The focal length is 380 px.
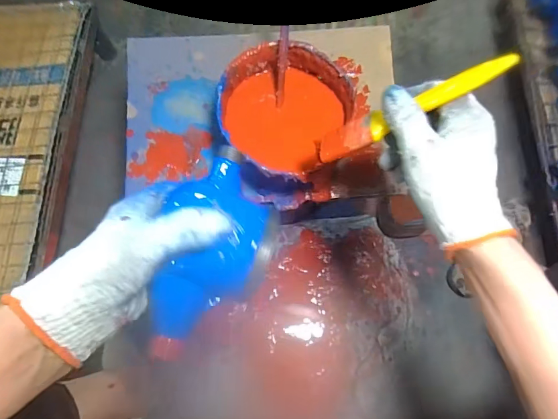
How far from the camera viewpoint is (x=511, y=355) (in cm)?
26.6

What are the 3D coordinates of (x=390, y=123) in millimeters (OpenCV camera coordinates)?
(91, -70, 309)

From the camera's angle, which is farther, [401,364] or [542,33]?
[542,33]

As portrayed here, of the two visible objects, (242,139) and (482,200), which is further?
(242,139)

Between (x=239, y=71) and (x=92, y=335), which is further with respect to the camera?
(x=239, y=71)

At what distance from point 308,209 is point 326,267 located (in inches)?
4.83

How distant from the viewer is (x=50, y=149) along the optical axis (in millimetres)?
657

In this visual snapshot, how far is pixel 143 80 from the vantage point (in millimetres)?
532

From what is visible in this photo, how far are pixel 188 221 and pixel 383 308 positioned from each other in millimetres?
529

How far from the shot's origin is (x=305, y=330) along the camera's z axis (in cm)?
67.0

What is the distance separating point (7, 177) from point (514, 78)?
994 mm

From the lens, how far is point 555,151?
660 mm

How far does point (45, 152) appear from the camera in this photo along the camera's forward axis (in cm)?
65.4

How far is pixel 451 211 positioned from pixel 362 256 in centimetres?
44.1

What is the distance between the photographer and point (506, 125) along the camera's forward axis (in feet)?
2.73

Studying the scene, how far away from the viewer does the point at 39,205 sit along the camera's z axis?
2.041ft

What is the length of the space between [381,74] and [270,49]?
174 mm

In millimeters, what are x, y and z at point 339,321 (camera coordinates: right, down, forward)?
(107, 198, 672)

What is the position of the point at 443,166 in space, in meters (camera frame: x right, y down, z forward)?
(0.123, -0.032, 0.284)

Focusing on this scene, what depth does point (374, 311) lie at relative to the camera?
67.3 centimetres

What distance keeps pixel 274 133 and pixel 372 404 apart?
0.46m

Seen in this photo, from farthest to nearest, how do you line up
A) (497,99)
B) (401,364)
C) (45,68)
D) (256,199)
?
(497,99)
(45,68)
(401,364)
(256,199)

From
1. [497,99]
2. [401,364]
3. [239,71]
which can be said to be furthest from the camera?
[497,99]
